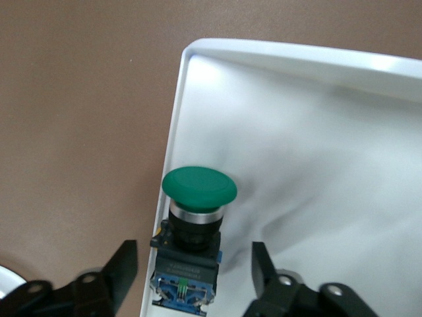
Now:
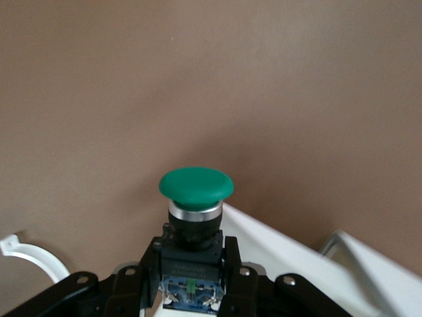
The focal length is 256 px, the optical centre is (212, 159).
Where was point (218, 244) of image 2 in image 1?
on the gripper
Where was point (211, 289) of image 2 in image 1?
moved
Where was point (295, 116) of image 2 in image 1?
out of view
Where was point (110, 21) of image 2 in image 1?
out of view
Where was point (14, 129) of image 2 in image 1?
out of view
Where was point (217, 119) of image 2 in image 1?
out of view
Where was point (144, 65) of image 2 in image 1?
out of view
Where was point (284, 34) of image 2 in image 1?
out of view
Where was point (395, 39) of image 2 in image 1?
out of view
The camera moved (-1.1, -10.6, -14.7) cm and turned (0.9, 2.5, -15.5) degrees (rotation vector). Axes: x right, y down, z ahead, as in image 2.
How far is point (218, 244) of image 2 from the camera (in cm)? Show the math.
Match in image 1: it moves with the camera, so can't triangulate
Estimated depth ≈ 13.9 cm
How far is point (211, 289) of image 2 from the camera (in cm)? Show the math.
Match in image 1: it moved, so can't triangulate
Estimated depth ≈ 13.4 cm
